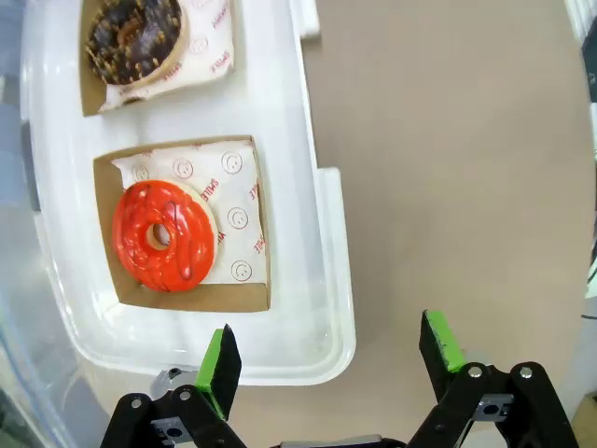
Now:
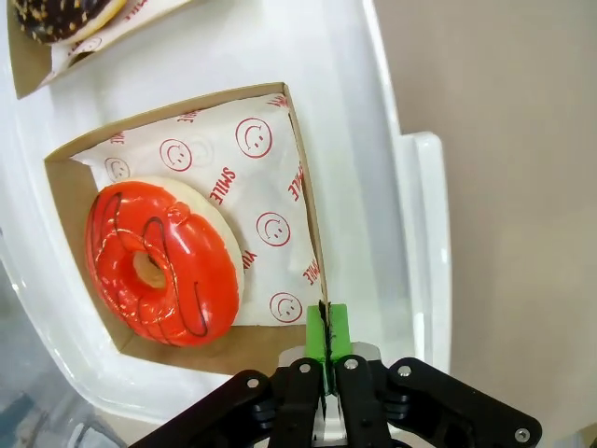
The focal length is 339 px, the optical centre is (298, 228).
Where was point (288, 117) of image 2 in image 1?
[252, 153]
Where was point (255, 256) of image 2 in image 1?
[224, 235]
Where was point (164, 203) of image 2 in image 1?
[177, 194]
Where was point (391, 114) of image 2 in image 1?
[309, 153]
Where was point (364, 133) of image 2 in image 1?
[296, 164]
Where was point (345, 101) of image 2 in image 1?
[286, 145]
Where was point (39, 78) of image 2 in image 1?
[98, 105]
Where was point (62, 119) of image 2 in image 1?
[108, 136]
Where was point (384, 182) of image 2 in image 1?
[306, 193]
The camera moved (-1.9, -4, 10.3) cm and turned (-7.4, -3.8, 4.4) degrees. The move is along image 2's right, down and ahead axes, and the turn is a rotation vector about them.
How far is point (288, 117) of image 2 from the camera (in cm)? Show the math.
Match in image 1: (252, 153)
Lens distortion: small
With the camera's turn undone = (252, 153) rotated by (7.4, 3.8, -4.4) degrees = (266, 109)
Shift in x = 266 - 288 = -22 px
Pixels from centre = 266 - 298 = -32 px
Depth = (focal length * move right - pixels from centre * move ahead) / shift = (339 * (-1.9) - (-32) * 10.3) / (-22) = (-644.1 - (-329.6)) / (-22) = -314.5 / (-22) = 14.3 cm
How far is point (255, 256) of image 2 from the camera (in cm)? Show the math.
Match in image 1: (224, 235)
Lens distortion: small
With the camera's turn undone = (224, 235) rotated by (7.4, 3.8, -4.4) degrees = (246, 196)
Shift in y = 196 - 256 = -60 px
Pixels from centre = 196 - 228 = -32 px
Depth = (focal length * move down - pixels from centre * move ahead) / shift = (339 * (-4) - (-32) * 10.3) / (-60) = (-1356 - (-329.6)) / (-60) = -1026.4 / (-60) = 17.1 cm
